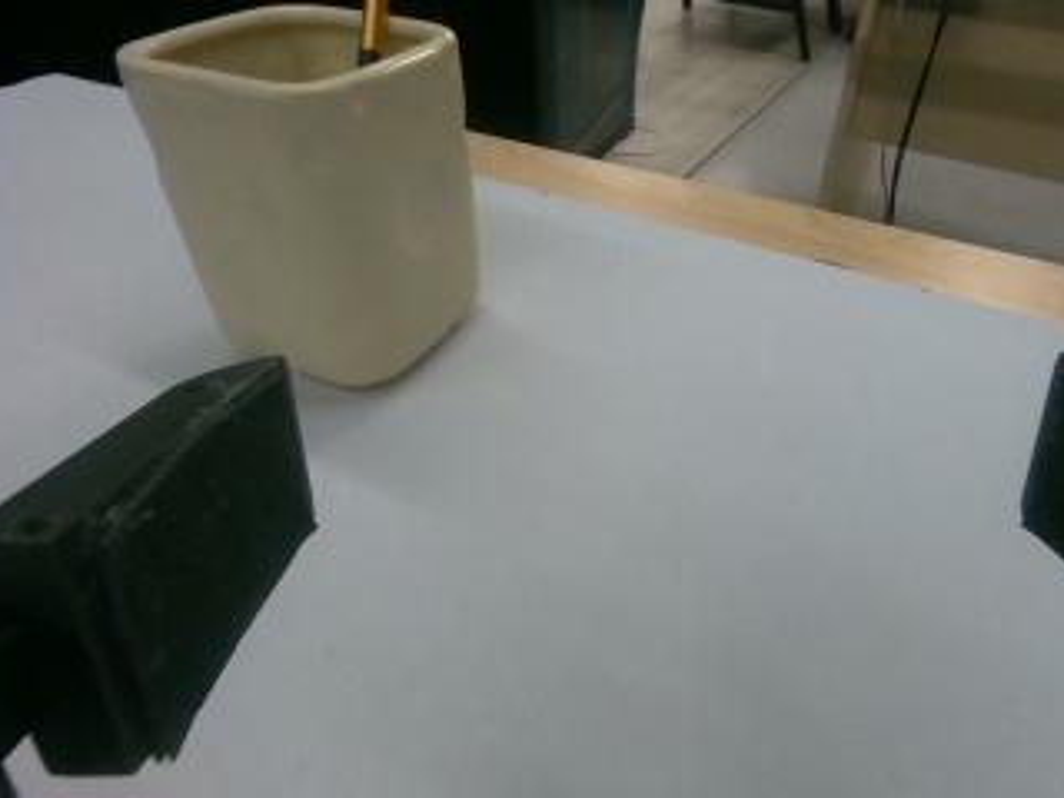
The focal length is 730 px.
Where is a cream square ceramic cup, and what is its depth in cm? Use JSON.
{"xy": [307, 147], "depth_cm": 20.1}
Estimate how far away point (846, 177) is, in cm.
159.3
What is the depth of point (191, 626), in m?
0.065
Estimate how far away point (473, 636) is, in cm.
19.1
